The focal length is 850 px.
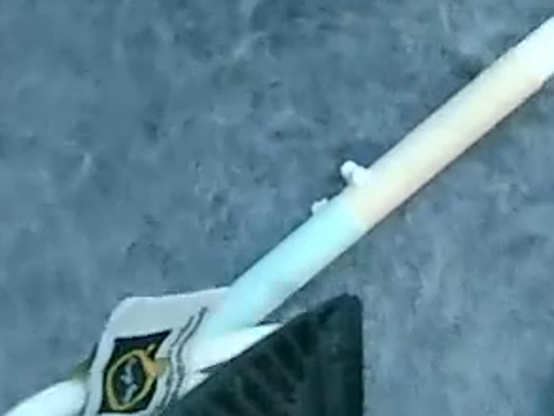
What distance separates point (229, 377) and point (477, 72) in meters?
0.126

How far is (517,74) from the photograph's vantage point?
0.662 ft

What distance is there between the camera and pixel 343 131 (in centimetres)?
22.3

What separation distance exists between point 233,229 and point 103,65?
0.191 ft

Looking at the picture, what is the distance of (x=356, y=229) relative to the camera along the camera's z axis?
21.8 cm

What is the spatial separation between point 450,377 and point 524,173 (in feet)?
0.185

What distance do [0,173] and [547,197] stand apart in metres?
0.151

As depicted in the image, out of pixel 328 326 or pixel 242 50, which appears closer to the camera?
pixel 328 326

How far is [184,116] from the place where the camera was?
237 mm

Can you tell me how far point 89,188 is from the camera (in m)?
0.248

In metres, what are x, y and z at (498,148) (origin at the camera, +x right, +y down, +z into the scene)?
(0.056, -0.015, 0.211)

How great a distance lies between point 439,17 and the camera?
214mm

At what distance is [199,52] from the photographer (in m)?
0.235

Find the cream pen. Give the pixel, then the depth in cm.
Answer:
(422, 152), 21.0 cm

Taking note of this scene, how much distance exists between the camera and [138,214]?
243 mm

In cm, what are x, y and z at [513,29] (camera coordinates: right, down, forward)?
(5.9, -4.5, 20.8)

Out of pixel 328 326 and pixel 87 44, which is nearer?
pixel 328 326

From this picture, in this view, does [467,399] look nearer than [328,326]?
No
